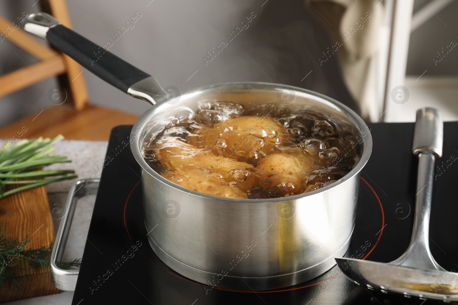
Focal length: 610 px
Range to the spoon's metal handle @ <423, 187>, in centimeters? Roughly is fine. The spoon's metal handle @ <423, 187> sits about 48 centimeters away.
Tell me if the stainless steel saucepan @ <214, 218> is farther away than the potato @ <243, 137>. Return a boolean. False
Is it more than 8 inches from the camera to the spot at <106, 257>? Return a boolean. True
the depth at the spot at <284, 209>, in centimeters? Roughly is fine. The camera is 39 centimeters from the spot at <284, 209>.
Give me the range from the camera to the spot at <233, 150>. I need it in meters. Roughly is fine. Roughly 0.47 meters from the viewpoint.
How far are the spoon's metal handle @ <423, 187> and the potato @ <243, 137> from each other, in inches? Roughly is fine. Estimated: 6 inches.
